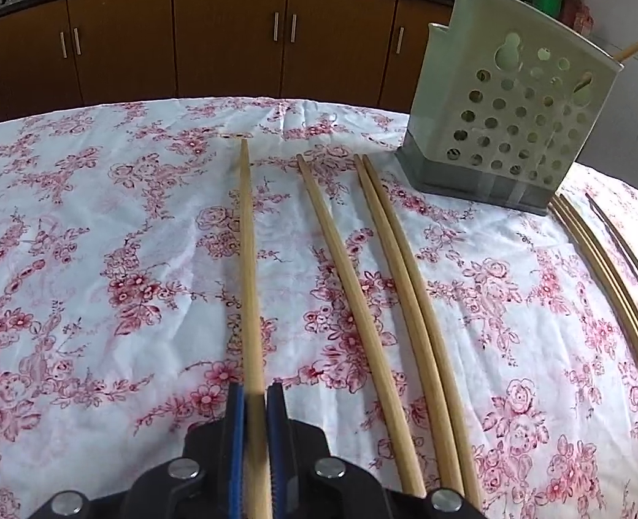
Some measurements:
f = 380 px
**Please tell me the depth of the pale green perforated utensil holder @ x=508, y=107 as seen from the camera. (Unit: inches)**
roughly 8.1 in

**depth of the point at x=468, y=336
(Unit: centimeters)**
roughly 16.5 cm

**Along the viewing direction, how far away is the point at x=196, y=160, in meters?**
roughly 0.232 m

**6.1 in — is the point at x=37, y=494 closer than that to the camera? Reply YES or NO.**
YES

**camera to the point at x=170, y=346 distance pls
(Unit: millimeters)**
roughly 135 mm

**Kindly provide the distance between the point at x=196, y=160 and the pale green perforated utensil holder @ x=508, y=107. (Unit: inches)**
roughly 8.1 in

